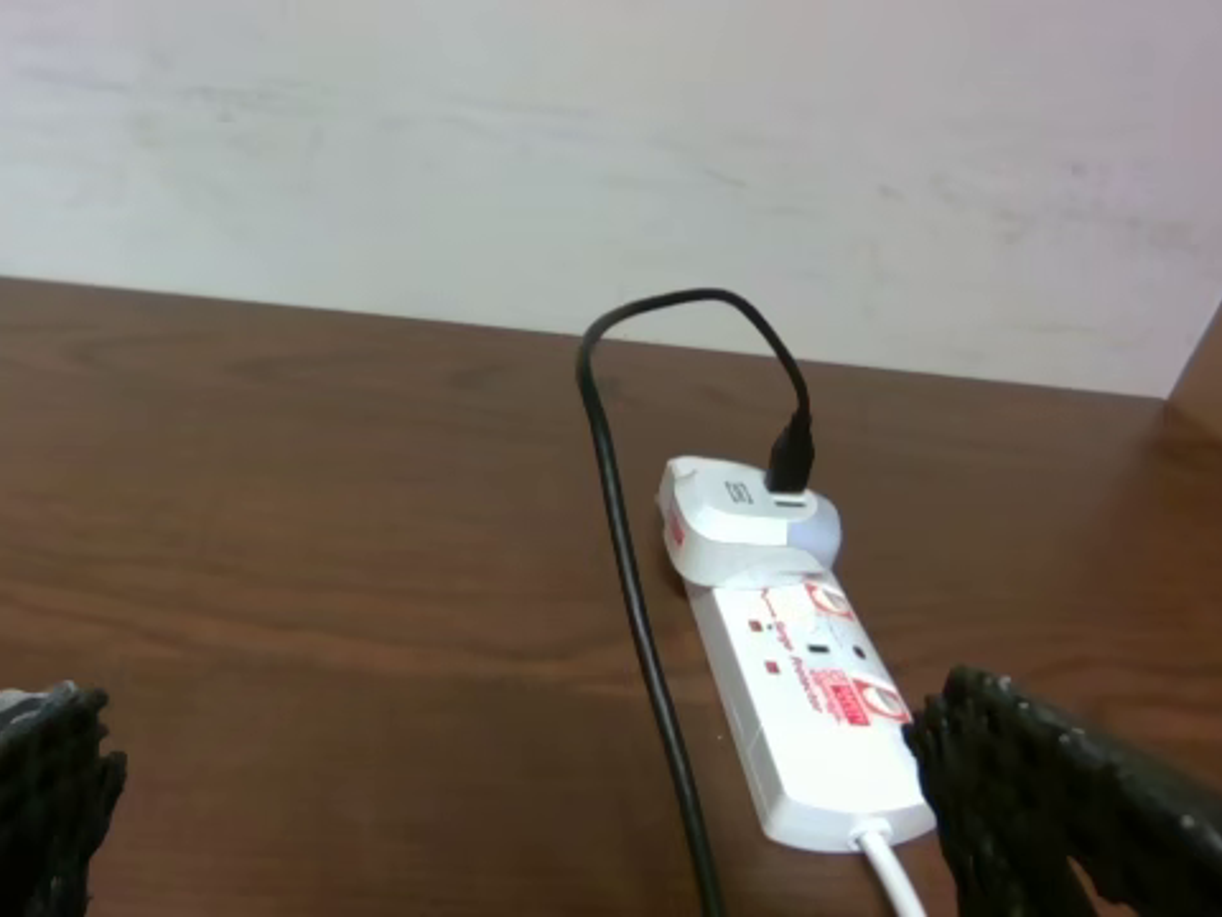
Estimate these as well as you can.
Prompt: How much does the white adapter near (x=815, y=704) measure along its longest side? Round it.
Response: 6 inches

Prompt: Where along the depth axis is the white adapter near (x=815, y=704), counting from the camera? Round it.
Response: 12 inches

